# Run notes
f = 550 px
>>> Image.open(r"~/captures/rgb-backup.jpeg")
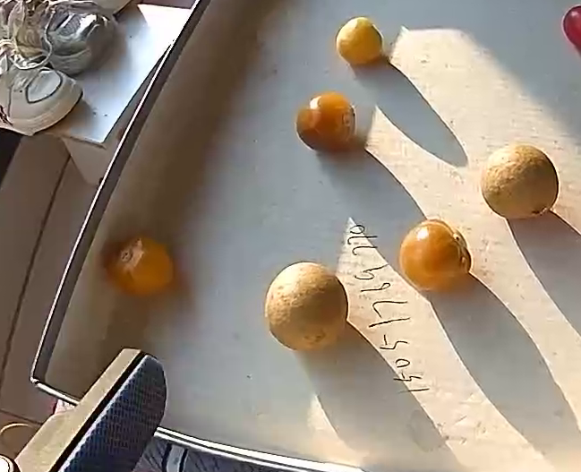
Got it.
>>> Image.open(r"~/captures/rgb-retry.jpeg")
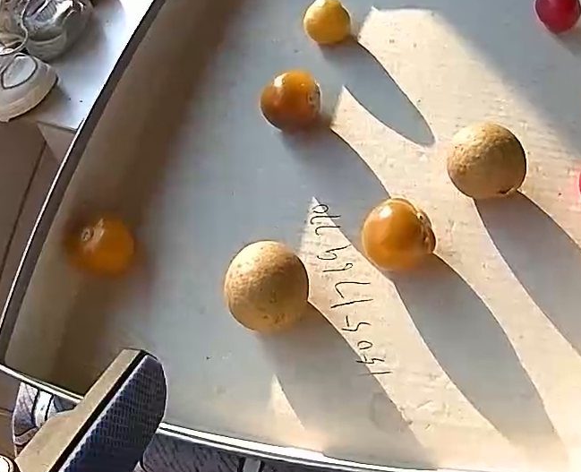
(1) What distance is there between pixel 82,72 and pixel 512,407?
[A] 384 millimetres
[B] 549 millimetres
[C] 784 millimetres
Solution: [C]
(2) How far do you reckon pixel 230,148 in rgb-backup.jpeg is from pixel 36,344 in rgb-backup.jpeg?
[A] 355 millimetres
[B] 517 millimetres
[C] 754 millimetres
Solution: [C]
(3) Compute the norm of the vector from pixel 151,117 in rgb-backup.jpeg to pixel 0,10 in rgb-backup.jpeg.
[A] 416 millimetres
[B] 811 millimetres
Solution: [B]
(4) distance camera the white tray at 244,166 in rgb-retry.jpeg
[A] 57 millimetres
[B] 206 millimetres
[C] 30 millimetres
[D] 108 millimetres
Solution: [B]
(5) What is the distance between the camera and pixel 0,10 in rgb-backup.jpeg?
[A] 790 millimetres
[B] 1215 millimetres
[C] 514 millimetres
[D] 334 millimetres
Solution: [A]
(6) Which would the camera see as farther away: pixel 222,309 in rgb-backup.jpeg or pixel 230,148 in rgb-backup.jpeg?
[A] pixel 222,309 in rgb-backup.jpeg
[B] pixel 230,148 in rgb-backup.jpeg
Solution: [B]
